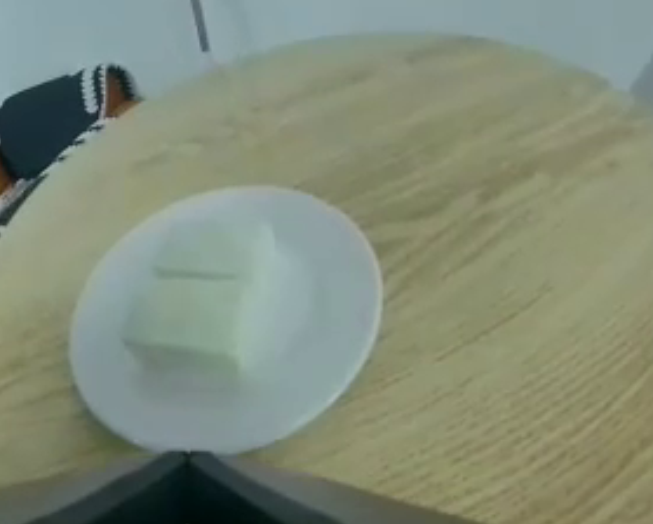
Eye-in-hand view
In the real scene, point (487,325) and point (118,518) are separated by 6.0 inches, point to point.
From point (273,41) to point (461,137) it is 26.0 inches.
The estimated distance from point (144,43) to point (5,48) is 20.2 inches.
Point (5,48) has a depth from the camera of 27.8 inches.
